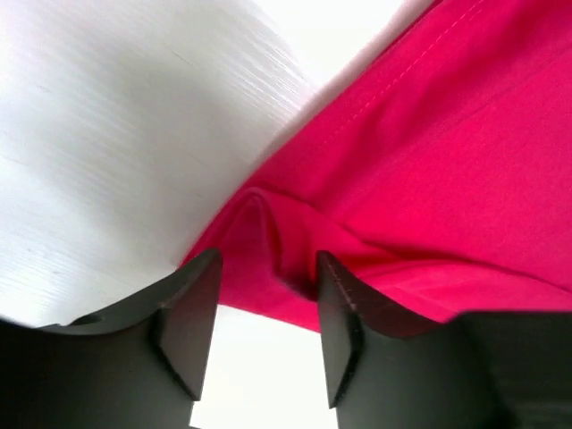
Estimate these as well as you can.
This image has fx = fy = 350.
Moving straight along its axis, the tool tip reaches the level of the magenta t-shirt located at [429, 152] after 4.2 cm.
The side of the gripper that the magenta t-shirt located at [429, 152] is on is the right.
